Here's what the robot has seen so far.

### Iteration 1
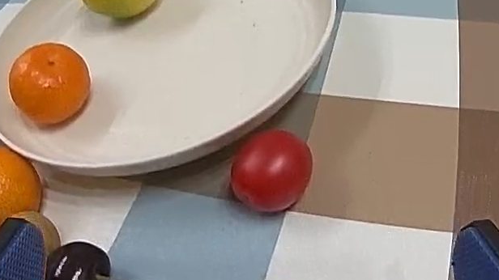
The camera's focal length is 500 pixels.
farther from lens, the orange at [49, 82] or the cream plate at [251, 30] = cream plate

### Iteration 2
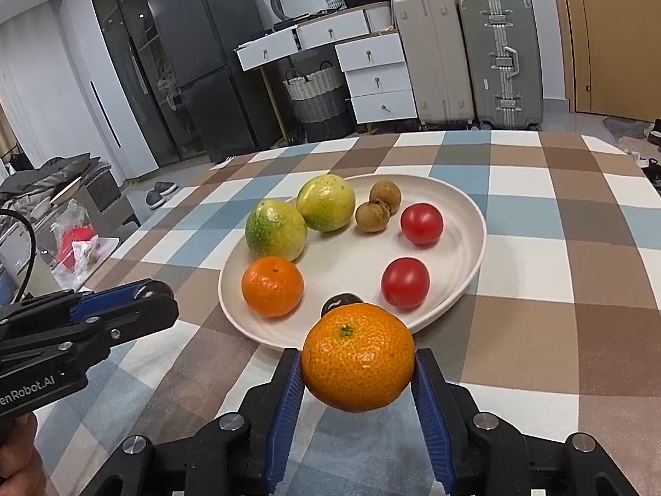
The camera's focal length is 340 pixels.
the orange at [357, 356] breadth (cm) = 4.0
